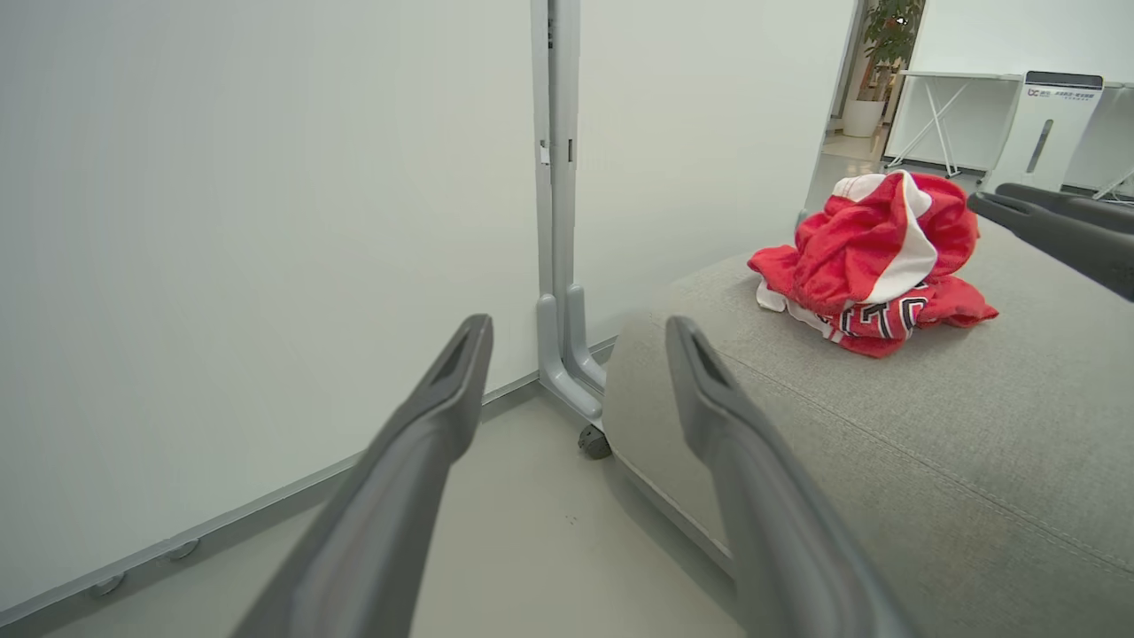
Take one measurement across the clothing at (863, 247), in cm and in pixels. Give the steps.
Physical size ≈ 18.0 cm
Edge pixels: (847, 178), (889, 353)
Apparent size = √((889 - 847)² + (353 - 178)²) = 180 px
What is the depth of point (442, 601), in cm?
52.0
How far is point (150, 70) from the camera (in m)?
0.353
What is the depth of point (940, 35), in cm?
270.0
